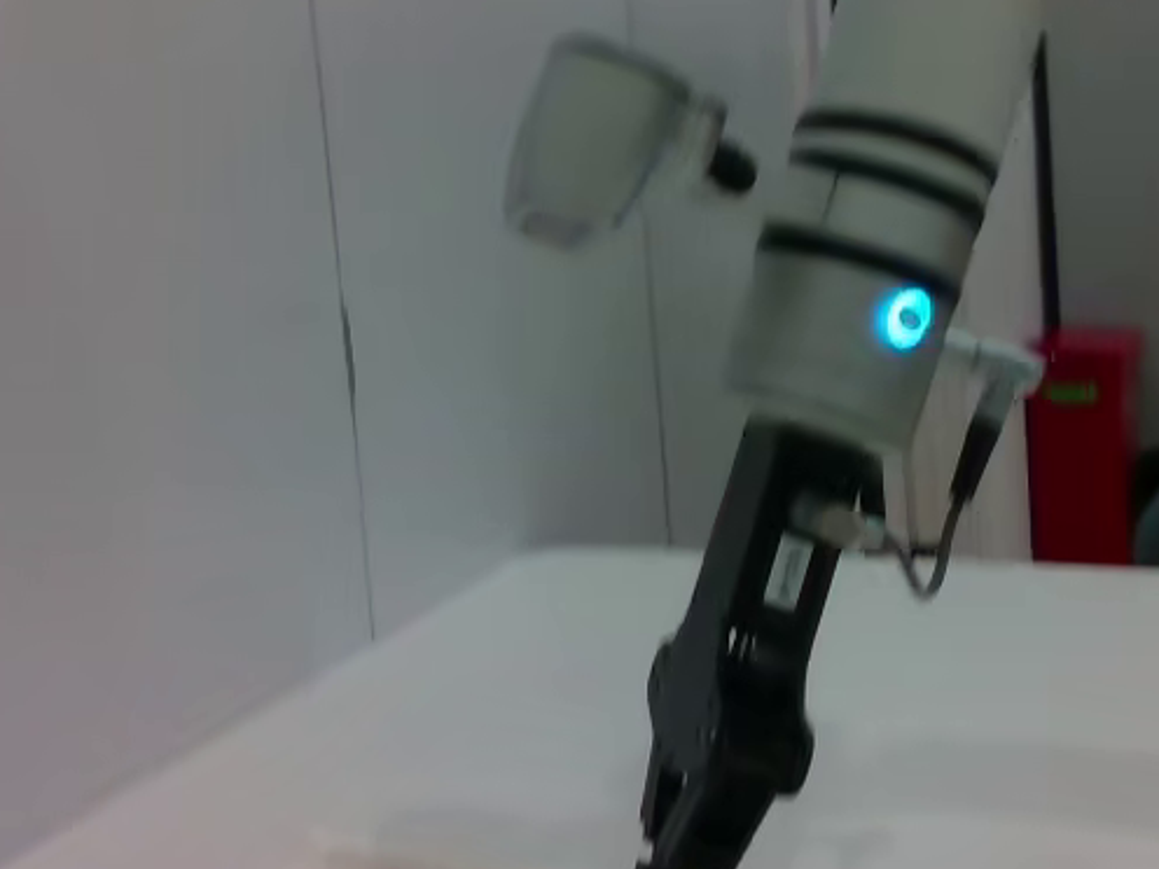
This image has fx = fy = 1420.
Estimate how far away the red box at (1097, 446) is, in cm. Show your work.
Real span ≈ 21.3 cm
Endpoints: (1029, 443), (1137, 448)
Apparent span = sqrt((1137 - 1029)^2 + (448 - 443)^2) = 108 px
Distance from the camera = focal length * real span / apparent span = 1420 * 21.3 / 108 = 280.1 cm
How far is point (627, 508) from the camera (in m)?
1.060
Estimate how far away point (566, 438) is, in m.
0.975
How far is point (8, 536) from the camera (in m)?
0.548
